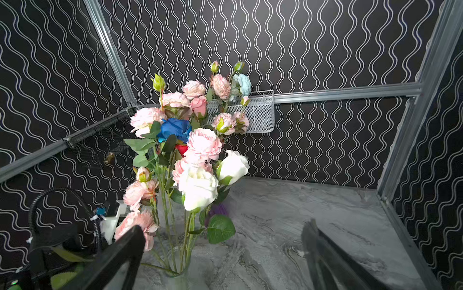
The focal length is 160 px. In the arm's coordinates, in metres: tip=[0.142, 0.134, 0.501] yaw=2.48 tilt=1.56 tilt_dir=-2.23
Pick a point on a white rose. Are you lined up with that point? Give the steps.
White rose: pixel (235, 164)
Where the gripper would land if it went straight down: below the picture
Error right in the picture: about 0.012 m
Error up in the picture: about 0.155 m
Picture right, in the arm's axes = (cos(yaw), sin(yaw)) = (cos(2.48), sin(2.48)) = (-0.789, 0.614)
Picture up, in the arm's axes = (-sin(yaw), cos(yaw)) = (-0.614, -0.789)
Move = error right * picture right + error up * picture up = 0.012 * (-0.789, 0.614) + 0.155 * (-0.614, -0.789) = (-0.105, -0.115) m
New position = tip + move = (0.142, 0.134) + (-0.105, -0.115) = (0.037, 0.019) m
Distance to move = sqrt((-0.105)^2 + (-0.115)^2) = 0.156 m
Lined up (within 0.02 m)? 0.156 >= 0.02, so no
